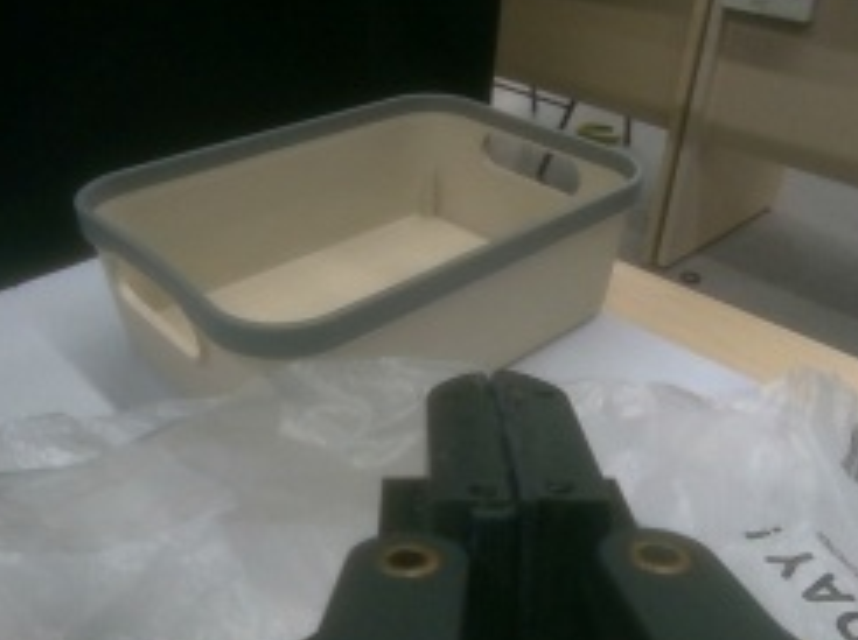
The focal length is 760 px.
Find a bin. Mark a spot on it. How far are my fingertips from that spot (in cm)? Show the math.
Where the fingertips would meet: pixel (483, 430), depth ≈ 11.2 cm
Bin: pixel (418, 309), depth ≈ 33.7 cm
Forward = object depth - fingertip depth = 33.7 - 11.2 = 22.5 cm
Right of the fingertips ≈ -1.1 cm
Down from the fingertips ≈ -4.0 cm
Straight-line distance = sqrt(forward^2 + right^2 + down^2) = sqrt(22.5^2 + (-1.1)^2 + (-4.0)^2) = 22.9 cm
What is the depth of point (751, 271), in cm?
189.5
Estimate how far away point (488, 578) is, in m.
0.079
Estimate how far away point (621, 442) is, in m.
0.334
